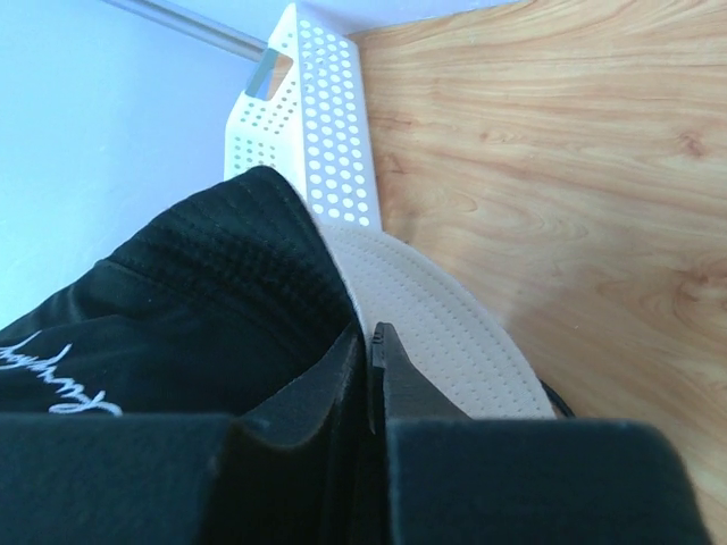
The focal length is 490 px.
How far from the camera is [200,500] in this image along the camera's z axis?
0.031m

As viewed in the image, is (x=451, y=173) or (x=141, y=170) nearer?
(x=451, y=173)

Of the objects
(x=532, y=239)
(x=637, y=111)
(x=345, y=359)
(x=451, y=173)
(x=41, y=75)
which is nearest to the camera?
(x=345, y=359)

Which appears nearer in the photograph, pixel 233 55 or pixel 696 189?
pixel 696 189

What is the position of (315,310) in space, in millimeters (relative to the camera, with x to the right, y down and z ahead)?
(-17, 14, 178)

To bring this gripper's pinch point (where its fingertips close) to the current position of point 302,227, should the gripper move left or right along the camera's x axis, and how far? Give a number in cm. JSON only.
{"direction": "left", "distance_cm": 2.5}

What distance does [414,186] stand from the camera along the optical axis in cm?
41.6

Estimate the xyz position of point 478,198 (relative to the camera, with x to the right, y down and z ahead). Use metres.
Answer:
(0.083, -0.053, 0.345)

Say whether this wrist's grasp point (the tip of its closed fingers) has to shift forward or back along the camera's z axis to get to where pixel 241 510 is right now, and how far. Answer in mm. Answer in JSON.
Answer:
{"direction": "back", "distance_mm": 112}

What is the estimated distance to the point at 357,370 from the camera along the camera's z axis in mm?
108

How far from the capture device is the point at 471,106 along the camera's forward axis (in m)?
0.366

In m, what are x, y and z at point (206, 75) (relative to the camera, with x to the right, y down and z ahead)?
(-0.250, -0.315, 0.790)

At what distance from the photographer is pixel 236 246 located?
7.07 inches

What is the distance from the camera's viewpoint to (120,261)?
177 millimetres

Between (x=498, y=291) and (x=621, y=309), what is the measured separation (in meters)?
0.087

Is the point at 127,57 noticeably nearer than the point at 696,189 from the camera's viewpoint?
No

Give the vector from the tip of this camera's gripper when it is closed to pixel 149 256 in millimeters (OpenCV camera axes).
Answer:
(-79, -25, 28)

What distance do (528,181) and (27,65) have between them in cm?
72.1

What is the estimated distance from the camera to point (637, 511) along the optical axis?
0.029m

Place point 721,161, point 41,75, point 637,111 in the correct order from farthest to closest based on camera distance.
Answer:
point 41,75, point 637,111, point 721,161

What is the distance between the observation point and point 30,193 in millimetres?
738

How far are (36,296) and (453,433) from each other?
0.907 m

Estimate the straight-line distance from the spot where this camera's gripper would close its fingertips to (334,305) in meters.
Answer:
0.032

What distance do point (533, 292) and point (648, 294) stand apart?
71mm

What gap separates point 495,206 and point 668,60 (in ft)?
0.422

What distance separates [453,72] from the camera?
0.391m

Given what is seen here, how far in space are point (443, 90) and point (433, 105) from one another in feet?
0.050
